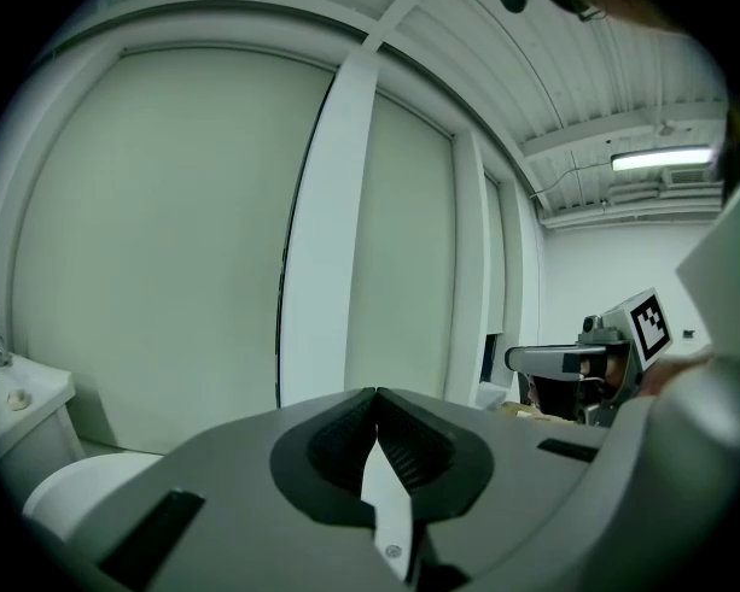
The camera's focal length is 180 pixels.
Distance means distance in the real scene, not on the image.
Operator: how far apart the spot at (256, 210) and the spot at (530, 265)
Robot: 238.4 cm
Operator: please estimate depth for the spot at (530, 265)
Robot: 158.4 cm
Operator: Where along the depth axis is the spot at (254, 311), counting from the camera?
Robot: 62.1 cm
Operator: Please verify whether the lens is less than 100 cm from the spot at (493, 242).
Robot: no
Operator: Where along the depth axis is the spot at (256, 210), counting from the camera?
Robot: 61.3 cm
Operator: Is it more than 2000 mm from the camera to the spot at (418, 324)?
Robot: no
